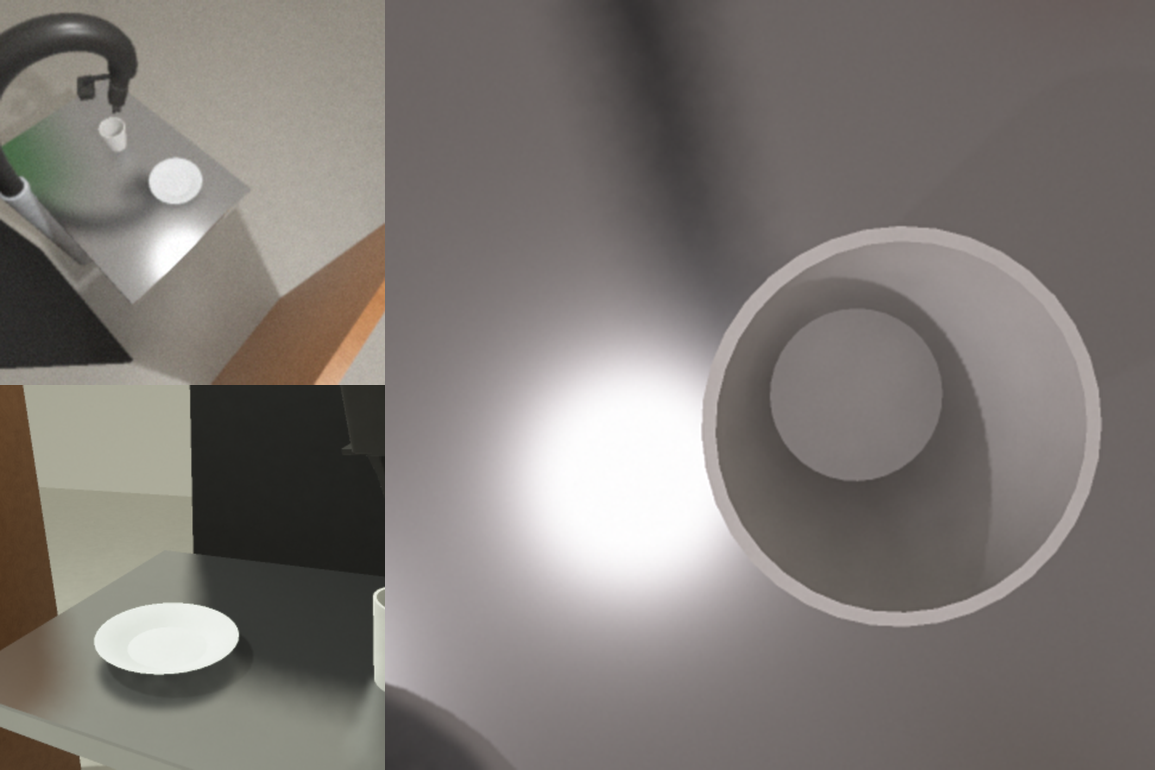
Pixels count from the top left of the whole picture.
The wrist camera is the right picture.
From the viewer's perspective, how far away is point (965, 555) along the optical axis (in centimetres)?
20.7

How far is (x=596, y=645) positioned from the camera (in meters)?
0.282

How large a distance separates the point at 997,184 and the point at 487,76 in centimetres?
15.4

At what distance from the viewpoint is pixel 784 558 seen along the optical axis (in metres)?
0.196

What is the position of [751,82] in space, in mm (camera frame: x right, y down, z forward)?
(-5, -90, 271)

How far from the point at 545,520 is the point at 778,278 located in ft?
0.438

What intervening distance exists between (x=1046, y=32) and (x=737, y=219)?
0.354ft

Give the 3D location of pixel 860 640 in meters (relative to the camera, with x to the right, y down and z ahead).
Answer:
(0.028, 0.079, 0.283)

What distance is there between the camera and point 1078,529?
281 millimetres

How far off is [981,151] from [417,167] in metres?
0.168

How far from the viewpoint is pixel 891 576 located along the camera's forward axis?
0.679ft

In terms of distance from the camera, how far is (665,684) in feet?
0.928

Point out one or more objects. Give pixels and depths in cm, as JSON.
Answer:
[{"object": "cup", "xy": [900, 425], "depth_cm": 27.4}]

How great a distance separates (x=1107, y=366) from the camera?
27.8 centimetres

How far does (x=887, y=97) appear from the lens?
27.1 cm
